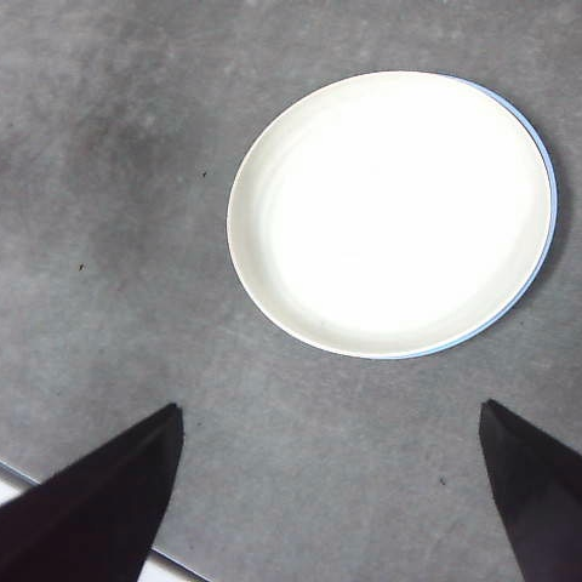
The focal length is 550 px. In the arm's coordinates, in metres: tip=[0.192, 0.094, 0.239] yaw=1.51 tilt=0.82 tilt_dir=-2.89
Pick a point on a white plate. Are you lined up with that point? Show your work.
White plate: pixel (392, 209)
Where the gripper would land if it went straight down: (449, 480)
Error right in the image ~ -0.024 m
Error up in the image ~ 0.176 m
Image right, in the arm's axes = (cos(yaw), sin(yaw)) = (cos(1.51), sin(1.51)) = (0.061, 0.998)
Image up, in the arm's axes = (-sin(yaw), cos(yaw)) = (-0.998, 0.061)
Move = error right * image right + error up * image up = -0.024 * (0.061, 0.998) + 0.176 * (-0.998, 0.061) = (-0.177, -0.013) m
New position = tip + move = (0.192, 0.094) + (-0.177, -0.013) = (0.015, 0.081) m
Distance to move = sqrt((-0.177)**2 + (-0.013)**2) = 0.177 m
Lined up (within 0.02 m)? 0.177 >= 0.02, so no
